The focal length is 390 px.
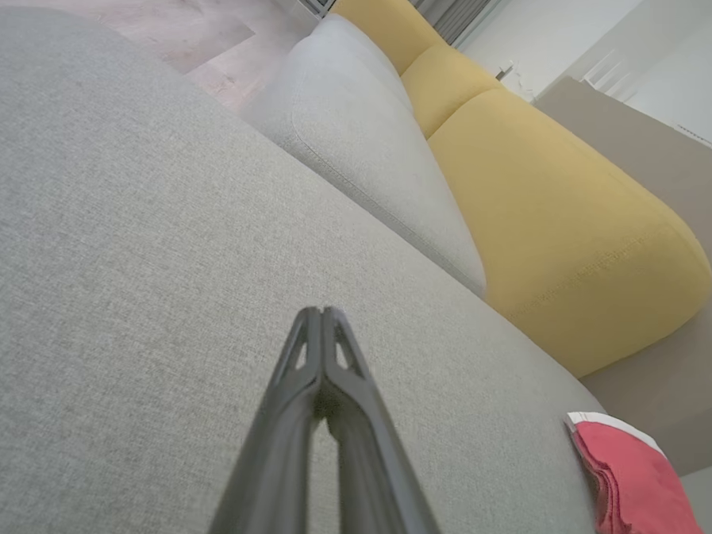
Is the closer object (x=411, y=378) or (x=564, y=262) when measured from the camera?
(x=411, y=378)

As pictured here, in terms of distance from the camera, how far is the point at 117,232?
7.85 inches

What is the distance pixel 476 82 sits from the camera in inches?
68.03

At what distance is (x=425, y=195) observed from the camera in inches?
31.88

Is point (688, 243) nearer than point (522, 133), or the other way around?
point (688, 243)

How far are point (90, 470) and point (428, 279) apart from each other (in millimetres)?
389

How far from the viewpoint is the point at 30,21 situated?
28.5 cm

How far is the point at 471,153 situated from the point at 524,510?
121.3 centimetres

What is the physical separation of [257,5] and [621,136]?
2.481 m

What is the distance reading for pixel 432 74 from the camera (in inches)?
85.63

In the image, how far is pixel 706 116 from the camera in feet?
4.825

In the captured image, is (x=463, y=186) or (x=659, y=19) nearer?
(x=463, y=186)

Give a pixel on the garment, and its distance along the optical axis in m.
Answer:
(636, 491), 0.380 m

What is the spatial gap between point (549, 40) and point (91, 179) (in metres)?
2.494

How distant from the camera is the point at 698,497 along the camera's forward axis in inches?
34.31

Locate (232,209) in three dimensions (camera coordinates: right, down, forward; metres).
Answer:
(-0.091, -0.043, 0.283)

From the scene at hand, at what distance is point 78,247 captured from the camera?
0.179 m

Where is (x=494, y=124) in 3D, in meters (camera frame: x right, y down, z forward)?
(0.460, -0.474, 1.357)
